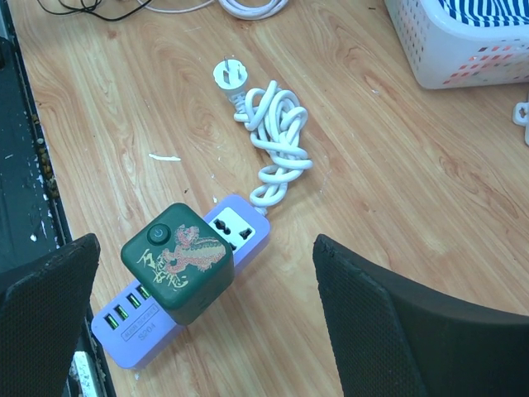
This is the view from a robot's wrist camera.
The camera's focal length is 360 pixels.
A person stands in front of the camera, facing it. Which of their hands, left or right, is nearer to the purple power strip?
right

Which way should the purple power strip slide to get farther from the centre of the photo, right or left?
left

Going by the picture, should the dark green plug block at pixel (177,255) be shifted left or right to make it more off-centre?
left

